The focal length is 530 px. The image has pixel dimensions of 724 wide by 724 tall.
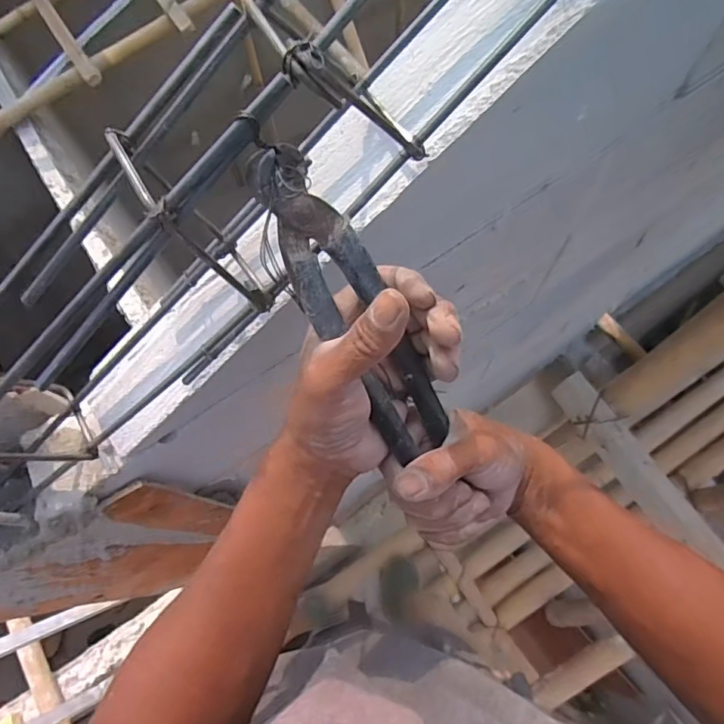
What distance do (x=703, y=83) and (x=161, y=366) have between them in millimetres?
561

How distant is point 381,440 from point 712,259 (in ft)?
5.423

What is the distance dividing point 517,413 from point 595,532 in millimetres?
1627

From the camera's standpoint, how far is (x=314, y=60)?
228mm

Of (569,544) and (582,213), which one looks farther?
(582,213)

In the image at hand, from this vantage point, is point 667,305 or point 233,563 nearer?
point 233,563

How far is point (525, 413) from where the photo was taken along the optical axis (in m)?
1.926

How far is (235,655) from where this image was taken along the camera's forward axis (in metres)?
0.315

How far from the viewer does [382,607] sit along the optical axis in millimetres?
1305

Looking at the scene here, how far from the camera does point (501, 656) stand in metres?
1.256

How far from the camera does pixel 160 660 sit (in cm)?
31.1

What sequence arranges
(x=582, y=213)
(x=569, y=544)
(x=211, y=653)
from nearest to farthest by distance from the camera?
(x=211, y=653), (x=569, y=544), (x=582, y=213)

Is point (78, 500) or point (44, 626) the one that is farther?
point (44, 626)

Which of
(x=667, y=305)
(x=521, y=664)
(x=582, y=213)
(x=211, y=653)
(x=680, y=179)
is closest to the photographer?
(x=211, y=653)

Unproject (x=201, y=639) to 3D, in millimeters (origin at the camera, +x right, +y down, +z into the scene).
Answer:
(-94, 162, 310)

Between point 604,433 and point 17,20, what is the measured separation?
231.9cm

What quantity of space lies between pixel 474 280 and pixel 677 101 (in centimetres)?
25.5

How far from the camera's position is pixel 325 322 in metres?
0.283

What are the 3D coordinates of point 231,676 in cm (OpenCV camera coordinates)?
(-7.7, 18.7, 31.5)

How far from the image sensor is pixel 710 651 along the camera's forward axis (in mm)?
333

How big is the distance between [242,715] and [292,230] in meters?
0.295

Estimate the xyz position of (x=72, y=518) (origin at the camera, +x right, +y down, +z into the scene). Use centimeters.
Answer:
(-23.7, 12.8, 43.6)

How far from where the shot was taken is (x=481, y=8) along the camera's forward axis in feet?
1.070
